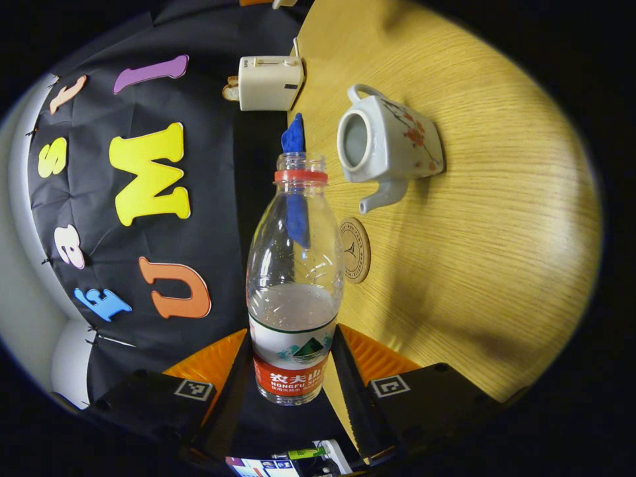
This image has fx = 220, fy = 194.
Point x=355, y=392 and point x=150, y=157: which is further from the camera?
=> point x=150, y=157
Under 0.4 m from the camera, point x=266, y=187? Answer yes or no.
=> no
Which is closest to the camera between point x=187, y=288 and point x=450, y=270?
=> point x=450, y=270
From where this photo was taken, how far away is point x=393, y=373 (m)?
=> about 0.075 m
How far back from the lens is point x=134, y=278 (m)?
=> about 0.591 m
